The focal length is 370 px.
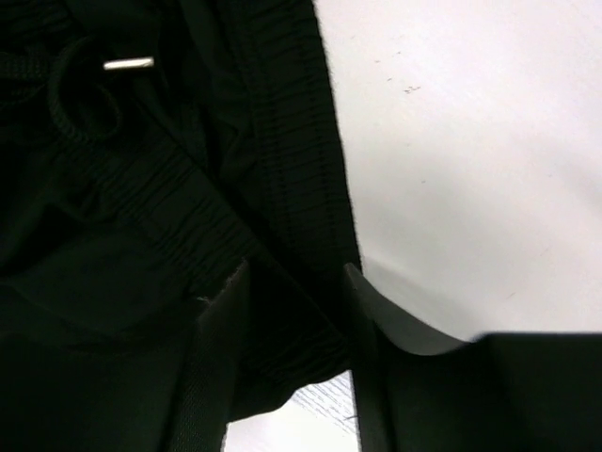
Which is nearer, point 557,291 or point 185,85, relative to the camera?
point 185,85

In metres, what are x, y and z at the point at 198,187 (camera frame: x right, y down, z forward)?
(-0.046, -0.015, 0.153)

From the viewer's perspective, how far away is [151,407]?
0.063 metres

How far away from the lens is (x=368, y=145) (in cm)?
17.2

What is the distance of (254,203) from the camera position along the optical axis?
0.525 ft

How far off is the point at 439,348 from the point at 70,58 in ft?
0.527

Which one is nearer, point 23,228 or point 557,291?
point 23,228

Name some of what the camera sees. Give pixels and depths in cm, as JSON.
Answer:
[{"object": "drawcord", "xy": [57, 101], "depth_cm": 13.7}]

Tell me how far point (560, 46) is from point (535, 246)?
9.3 centimetres

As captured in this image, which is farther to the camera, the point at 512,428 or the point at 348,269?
the point at 348,269

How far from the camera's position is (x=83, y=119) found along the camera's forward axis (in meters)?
0.144

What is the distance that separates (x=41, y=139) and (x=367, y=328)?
0.493 ft

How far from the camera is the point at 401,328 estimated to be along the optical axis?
0.082 m

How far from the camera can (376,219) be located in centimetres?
17.7

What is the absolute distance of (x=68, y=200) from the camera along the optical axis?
15.1 cm

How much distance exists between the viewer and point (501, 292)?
0.183 m

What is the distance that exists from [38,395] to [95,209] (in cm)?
13.1

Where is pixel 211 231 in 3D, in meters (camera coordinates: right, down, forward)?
(-0.041, 0.003, 0.153)
